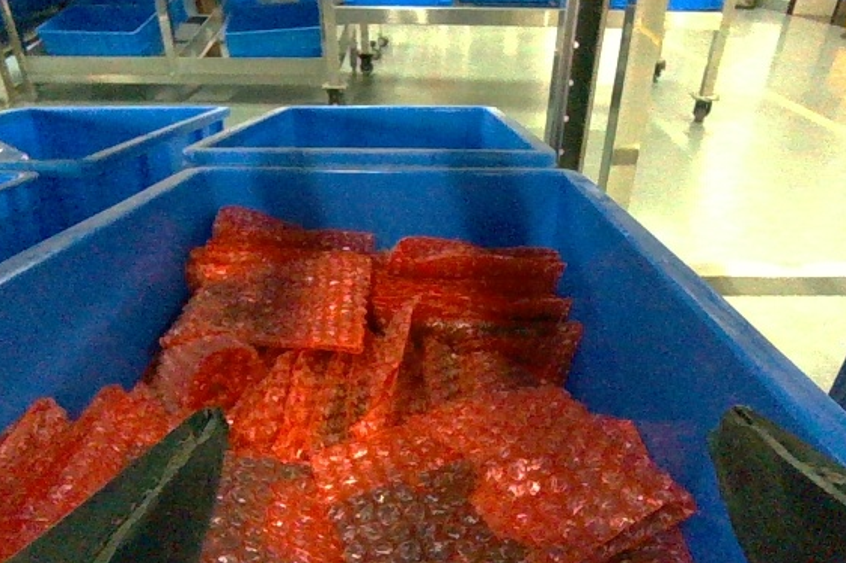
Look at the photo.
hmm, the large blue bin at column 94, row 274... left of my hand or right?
left

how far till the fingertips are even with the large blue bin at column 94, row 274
9.3 inches

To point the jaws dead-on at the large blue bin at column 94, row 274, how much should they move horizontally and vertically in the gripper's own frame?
7.9 inches to the left / 4.1 inches down

